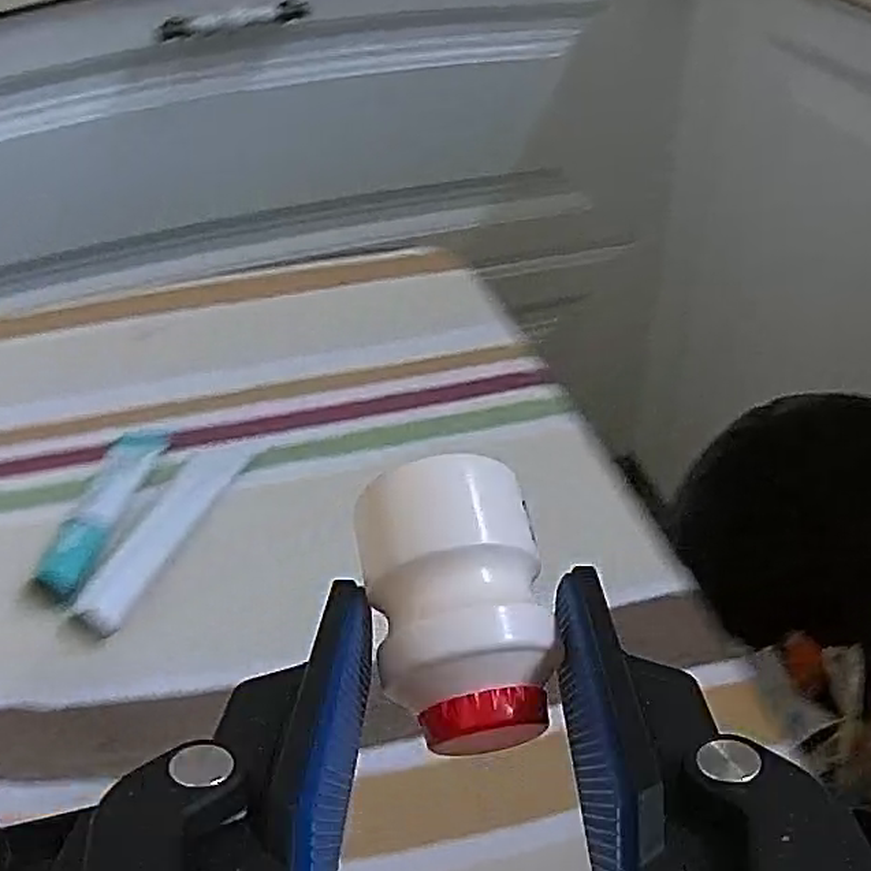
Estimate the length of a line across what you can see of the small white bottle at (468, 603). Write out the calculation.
Real size ~ 2.1 cm
Opposite edges: (384, 618), (537, 591)
Apparent size = sqrt((537 - 384)**2 + (618 - 591)**2) = 155 px
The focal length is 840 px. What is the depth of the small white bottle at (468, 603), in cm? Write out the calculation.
Depth = focal length * real size / apparent size = 840 * 2.1 / 155 = 11.4 cm
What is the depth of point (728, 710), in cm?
21.8
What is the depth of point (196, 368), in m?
0.355
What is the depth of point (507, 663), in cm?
10.4
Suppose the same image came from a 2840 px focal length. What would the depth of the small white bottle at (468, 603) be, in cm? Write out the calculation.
Depth = focal length * real size / apparent size = 2840 * 2.1 / 155 = 38.5 cm
